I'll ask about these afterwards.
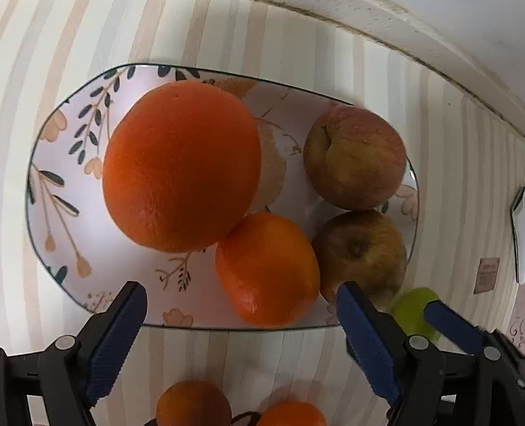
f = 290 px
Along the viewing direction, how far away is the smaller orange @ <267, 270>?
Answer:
13.4 centimetres
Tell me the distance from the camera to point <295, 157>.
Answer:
19.7 centimetres
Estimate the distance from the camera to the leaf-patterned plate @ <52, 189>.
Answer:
14.1 centimetres
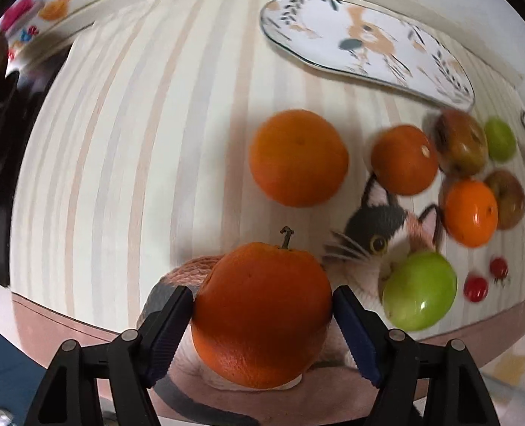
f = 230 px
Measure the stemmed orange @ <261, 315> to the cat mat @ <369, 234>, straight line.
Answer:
12.9 centimetres
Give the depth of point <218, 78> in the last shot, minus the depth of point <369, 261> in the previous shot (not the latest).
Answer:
4.5 centimetres
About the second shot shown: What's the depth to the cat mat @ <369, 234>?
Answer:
17.5 centimetres
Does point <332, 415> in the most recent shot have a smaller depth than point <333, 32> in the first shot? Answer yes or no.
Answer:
yes
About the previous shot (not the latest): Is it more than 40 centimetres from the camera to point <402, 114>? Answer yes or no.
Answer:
no
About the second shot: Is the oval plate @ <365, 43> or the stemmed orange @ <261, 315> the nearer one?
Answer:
the stemmed orange
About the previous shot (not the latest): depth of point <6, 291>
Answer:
14.7 centimetres
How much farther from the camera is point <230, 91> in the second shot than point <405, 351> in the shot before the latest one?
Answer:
12.4 centimetres
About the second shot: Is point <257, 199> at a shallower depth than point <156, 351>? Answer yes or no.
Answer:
no
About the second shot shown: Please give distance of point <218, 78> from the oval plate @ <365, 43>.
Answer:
18.8 centimetres
